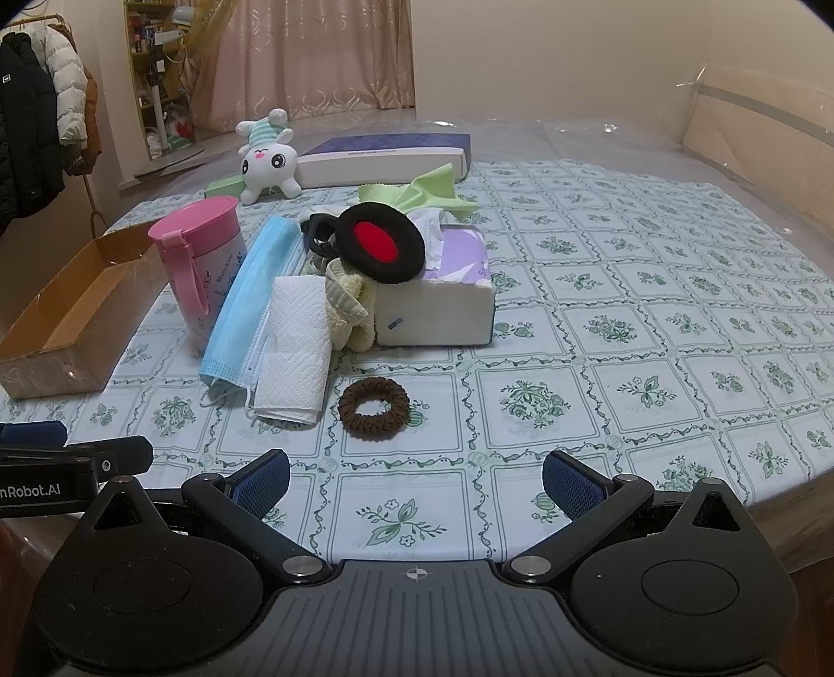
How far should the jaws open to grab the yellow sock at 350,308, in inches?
1.5 inches wide.
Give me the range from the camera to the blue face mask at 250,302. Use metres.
Somewhere near 0.305 metres.
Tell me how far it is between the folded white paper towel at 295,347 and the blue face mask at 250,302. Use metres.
0.064 metres
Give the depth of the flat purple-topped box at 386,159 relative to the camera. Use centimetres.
The camera is 67.1 centimetres from the flat purple-topped box at 386,159.
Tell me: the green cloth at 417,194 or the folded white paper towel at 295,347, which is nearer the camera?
I'd say the folded white paper towel.
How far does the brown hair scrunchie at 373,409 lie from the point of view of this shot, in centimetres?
Around 29.0 centimetres.
